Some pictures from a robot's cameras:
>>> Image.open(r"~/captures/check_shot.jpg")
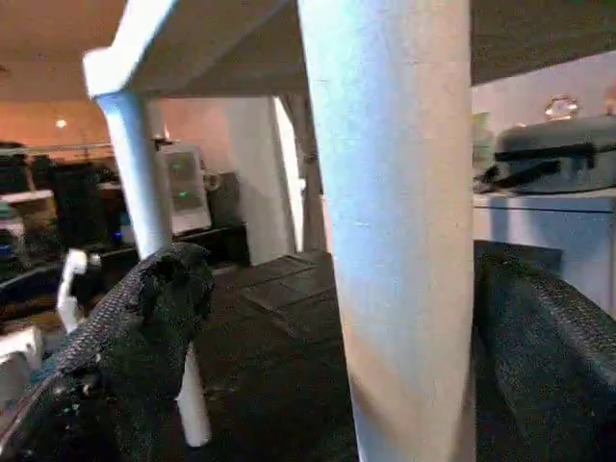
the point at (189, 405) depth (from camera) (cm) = 38.0
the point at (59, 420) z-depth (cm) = 5.3
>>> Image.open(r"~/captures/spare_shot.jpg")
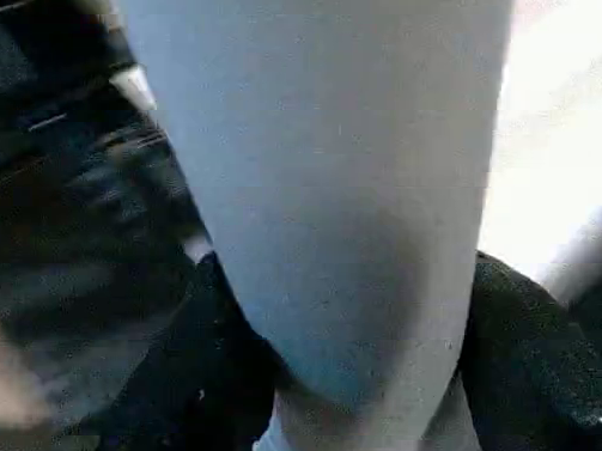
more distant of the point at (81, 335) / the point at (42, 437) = point at (81, 335)
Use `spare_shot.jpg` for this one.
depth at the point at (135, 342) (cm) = 16.1
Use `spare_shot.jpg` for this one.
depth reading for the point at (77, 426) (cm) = 14.4
